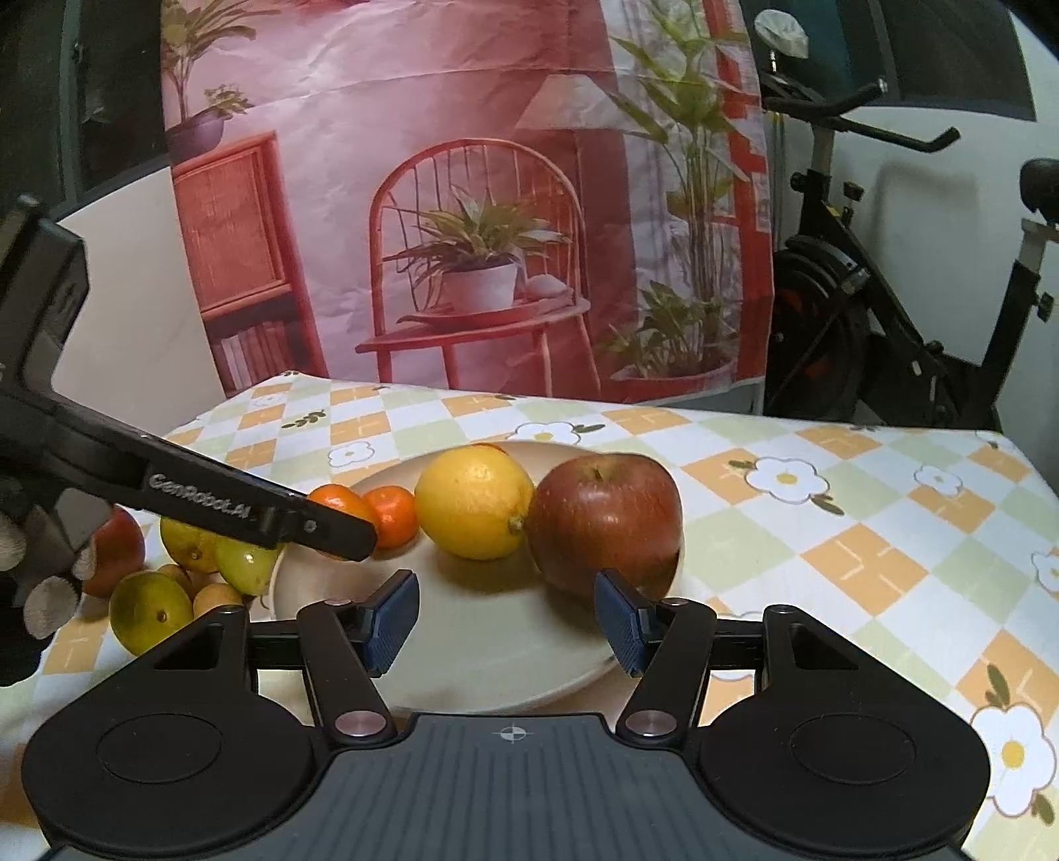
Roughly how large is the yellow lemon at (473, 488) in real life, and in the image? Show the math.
Actual size ≈ 5.3 cm
Endpoints: (459, 556), (483, 445)
Size in pixels = √((483 − 459)² + (556 − 445)²) = 114 px
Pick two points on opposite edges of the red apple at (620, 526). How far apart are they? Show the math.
Actual size ≈ 6.5 cm
Endpoints: (525, 527), (682, 526)
Size in pixels = √((682 − 525)² + (527 − 526)²) = 157 px
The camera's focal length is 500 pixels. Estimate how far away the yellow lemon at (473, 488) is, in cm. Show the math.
Distance = focal length × actual size ÷ size in pixels = 500 × 5.3 ÷ 114 = 23.2 cm
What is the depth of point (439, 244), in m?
0.82
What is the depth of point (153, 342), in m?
0.99
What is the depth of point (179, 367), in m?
1.04
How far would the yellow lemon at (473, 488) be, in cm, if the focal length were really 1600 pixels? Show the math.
Distance = focal length × actual size ÷ size in pixels = 1600 × 5.3 ÷ 114 = 74.4 cm
